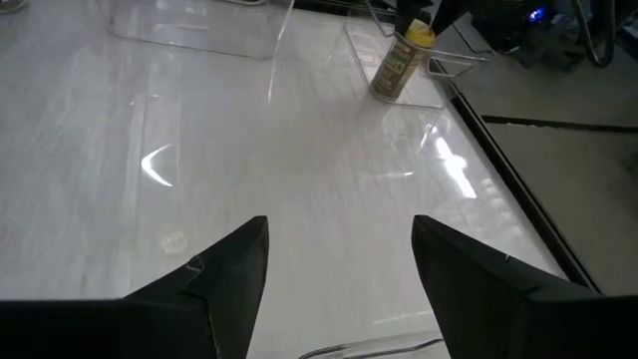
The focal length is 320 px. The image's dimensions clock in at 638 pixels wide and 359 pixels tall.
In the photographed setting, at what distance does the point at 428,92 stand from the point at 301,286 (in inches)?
16.52

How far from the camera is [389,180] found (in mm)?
416

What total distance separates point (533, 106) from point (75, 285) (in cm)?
305.0

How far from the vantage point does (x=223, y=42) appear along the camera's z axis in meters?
0.486

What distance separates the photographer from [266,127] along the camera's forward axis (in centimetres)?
40.9

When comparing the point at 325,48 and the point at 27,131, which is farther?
the point at 325,48

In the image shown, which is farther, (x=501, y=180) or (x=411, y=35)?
(x=501, y=180)

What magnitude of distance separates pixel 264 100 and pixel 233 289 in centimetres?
39.2

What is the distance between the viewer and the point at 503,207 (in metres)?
0.450

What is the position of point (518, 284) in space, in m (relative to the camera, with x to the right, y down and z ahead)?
(0.039, 0.020, 0.062)

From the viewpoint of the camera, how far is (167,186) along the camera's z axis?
1.060ft

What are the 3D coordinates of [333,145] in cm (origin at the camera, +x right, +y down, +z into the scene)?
(2.2, -4.4, 42.5)

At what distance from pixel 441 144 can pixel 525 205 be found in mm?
145

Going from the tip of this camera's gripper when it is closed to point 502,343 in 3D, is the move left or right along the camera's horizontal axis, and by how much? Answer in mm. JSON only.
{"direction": "right", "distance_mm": 27}

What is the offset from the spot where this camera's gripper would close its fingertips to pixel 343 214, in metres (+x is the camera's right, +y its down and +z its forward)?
(0.019, 0.022, 0.255)

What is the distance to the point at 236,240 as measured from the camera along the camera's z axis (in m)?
0.085

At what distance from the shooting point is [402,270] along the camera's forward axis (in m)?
0.345

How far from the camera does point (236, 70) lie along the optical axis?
457 millimetres

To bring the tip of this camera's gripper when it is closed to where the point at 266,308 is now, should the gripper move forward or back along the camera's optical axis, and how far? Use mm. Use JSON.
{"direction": "forward", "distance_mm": 173}

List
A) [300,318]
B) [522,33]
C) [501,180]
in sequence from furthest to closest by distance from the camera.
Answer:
[522,33]
[501,180]
[300,318]

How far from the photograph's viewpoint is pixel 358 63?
1.837 ft

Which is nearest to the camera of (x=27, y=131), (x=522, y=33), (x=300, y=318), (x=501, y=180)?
(x=300, y=318)

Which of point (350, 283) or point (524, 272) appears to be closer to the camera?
point (524, 272)

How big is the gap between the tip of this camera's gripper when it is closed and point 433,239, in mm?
29

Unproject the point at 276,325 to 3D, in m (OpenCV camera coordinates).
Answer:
(-0.034, 0.126, 0.277)

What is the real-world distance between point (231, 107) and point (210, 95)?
3.1 centimetres
